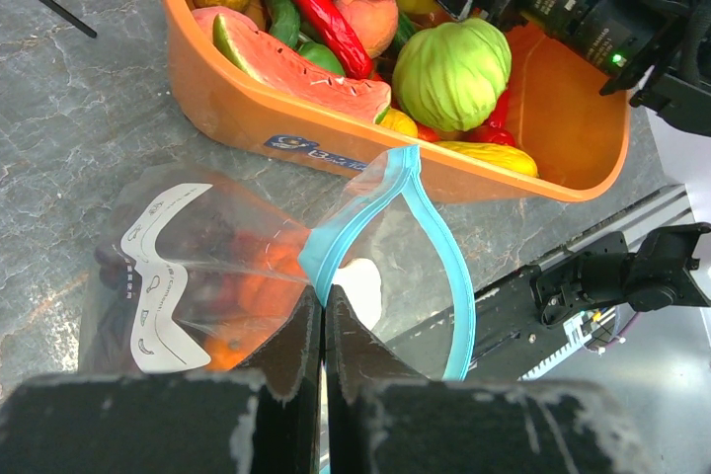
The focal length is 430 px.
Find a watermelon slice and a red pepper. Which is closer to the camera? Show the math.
Watermelon slice: pixel (251, 48), depth ≈ 27.4 cm
Red pepper: pixel (490, 132), depth ≈ 42.1 cm
Comparison: 27.4 < 42.1
Closer: watermelon slice
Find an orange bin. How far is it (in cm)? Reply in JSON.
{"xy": [568, 122], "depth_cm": 40.9}
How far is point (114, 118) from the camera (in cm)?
34.6
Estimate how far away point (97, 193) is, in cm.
33.7
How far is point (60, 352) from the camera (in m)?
0.319
